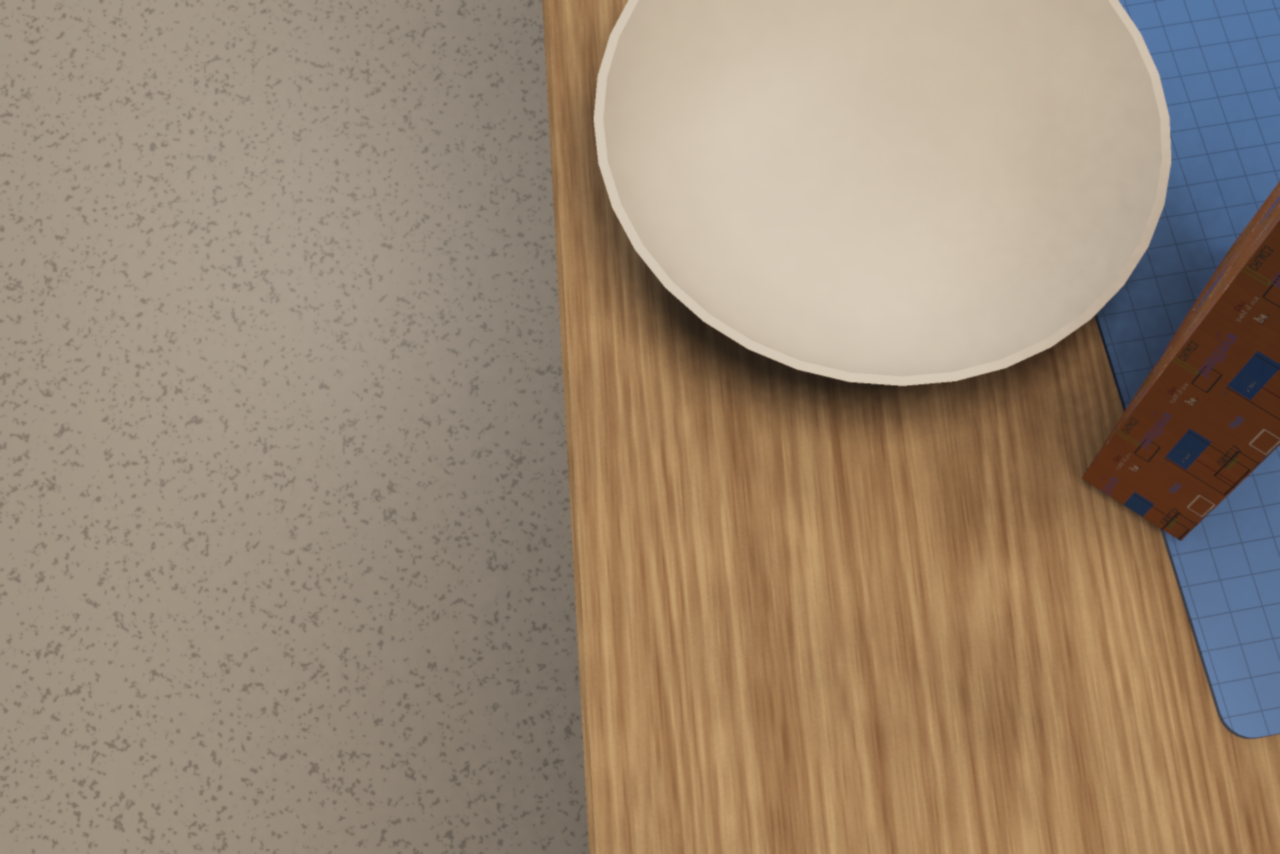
depth of the bowl located at (885, 172)
I need it in millimetres.
=> 604 mm.
depth of the point at (1200, 317)
I need it in millimetres.
=> 477 mm.
depth of the point at (1265, 303)
I need it in millimetres.
=> 432 mm.
